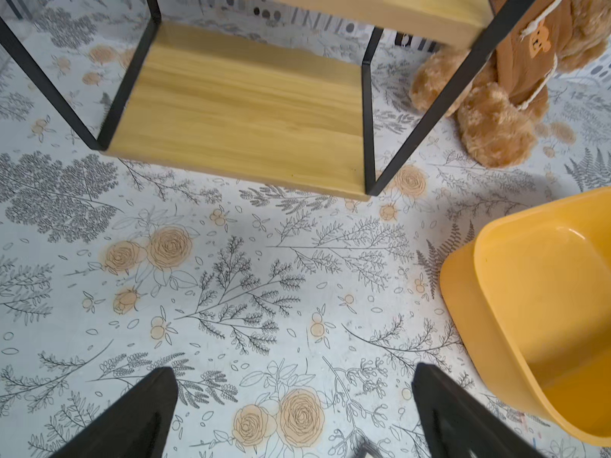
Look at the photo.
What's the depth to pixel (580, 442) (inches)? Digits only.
10.0

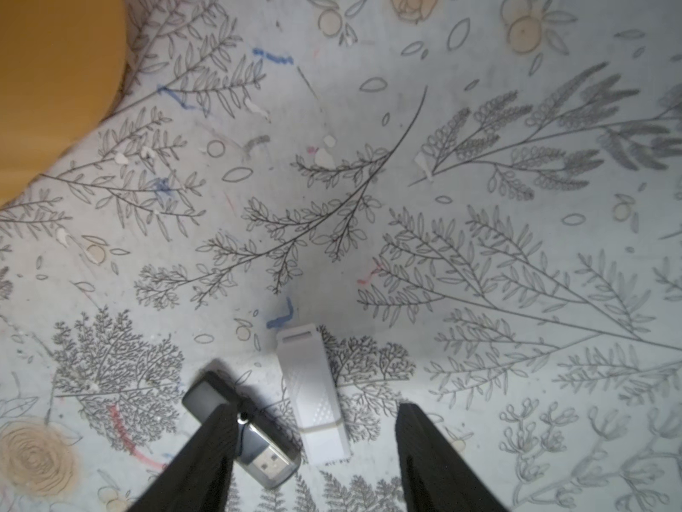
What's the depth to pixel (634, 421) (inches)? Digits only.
5.1

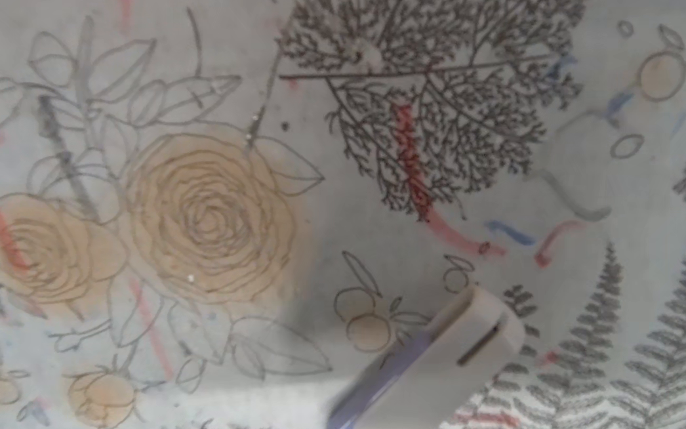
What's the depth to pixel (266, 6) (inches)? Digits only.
3.4

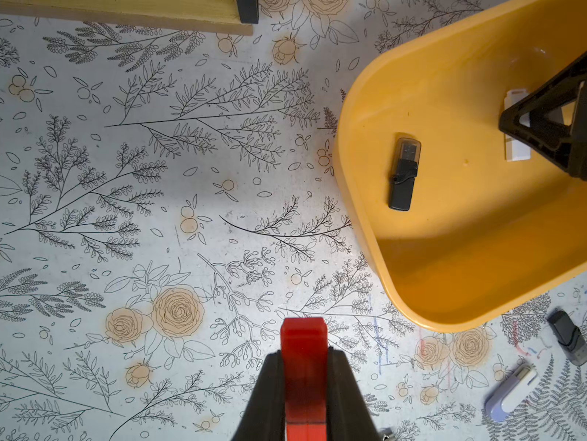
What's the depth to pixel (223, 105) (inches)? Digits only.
7.5

